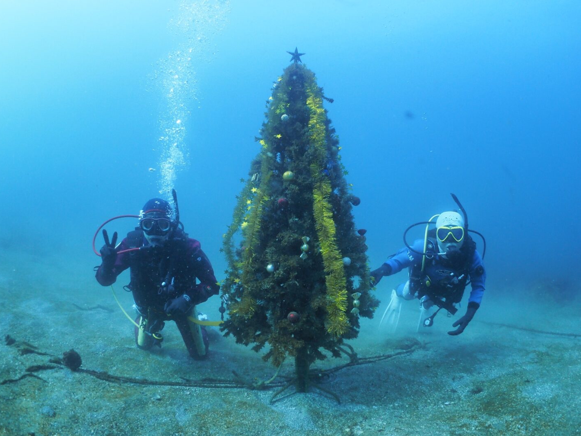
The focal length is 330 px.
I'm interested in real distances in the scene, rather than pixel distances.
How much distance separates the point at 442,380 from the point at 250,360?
2958 millimetres

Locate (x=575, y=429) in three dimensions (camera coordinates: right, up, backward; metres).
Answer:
(2.64, -1.95, -2.95)

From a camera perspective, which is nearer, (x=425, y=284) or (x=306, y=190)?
(x=306, y=190)

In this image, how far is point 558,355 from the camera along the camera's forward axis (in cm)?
500

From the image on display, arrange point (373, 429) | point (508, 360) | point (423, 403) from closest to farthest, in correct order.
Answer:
point (373, 429) < point (423, 403) < point (508, 360)

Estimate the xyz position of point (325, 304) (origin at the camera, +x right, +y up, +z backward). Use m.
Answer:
(0.38, -0.94, -3.57)

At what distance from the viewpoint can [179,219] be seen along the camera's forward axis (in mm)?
5802

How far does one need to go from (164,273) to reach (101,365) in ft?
4.82

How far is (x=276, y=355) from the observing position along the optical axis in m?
3.54

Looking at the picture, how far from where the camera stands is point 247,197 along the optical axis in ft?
13.6

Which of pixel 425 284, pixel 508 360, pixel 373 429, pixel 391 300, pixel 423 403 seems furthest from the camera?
pixel 391 300

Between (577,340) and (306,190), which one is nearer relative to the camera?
(306,190)

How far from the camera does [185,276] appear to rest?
5.38 meters

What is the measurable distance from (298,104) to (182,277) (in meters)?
3.24

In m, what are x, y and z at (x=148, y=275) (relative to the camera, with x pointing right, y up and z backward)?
(-2.28, -0.92, -5.40)

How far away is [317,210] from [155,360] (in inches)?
141

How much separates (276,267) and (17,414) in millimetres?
2685

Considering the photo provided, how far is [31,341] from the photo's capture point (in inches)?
206

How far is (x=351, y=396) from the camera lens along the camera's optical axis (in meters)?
4.04

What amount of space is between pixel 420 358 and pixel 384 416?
221 cm

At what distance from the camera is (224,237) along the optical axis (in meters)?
4.23

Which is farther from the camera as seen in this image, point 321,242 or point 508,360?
point 508,360

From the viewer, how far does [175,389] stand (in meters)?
4.05
